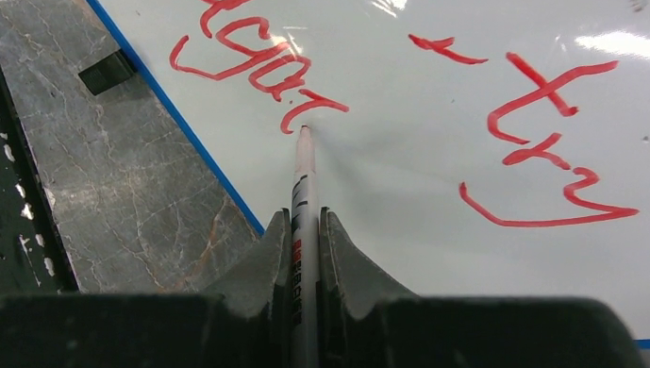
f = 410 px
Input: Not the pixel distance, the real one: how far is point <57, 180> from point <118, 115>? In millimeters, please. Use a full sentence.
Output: Going straight from point <57, 180> to point <118, 115> covers 49 mm.
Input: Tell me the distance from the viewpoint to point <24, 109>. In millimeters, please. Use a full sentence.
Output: Along the camera's viewing axis, point <24, 109> is 207 mm out.
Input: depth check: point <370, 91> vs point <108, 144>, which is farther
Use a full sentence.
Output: Of the two, point <370, 91> and point <108, 144>, the farther is point <108, 144>.
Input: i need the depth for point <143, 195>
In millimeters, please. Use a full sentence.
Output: The depth of point <143, 195> is 236 mm.
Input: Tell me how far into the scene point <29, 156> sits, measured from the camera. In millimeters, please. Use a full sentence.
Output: As far as I can tell, point <29, 156> is 213 mm from the camera.
